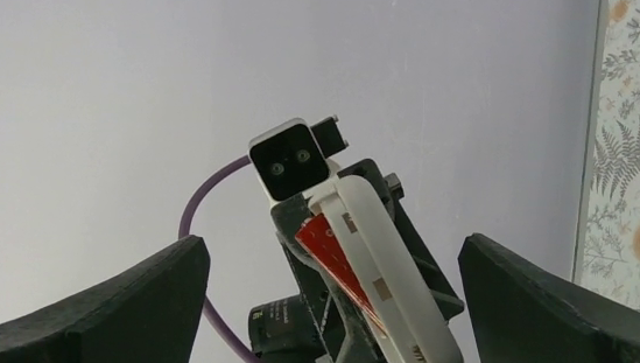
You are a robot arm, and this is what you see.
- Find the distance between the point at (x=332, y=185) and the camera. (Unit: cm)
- 11.9 cm
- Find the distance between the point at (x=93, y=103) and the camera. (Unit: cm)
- 72.4 cm
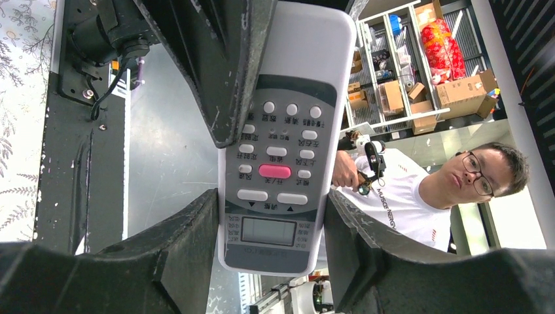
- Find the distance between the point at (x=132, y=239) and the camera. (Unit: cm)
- 8.1 cm
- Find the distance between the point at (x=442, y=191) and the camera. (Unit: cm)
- 82.2 cm
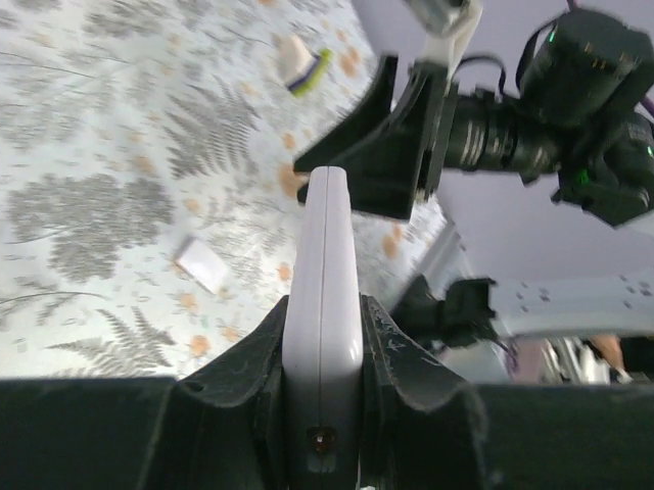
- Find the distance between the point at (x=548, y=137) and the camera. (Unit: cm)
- 31.9 cm
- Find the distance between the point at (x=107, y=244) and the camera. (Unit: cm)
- 36.3 cm
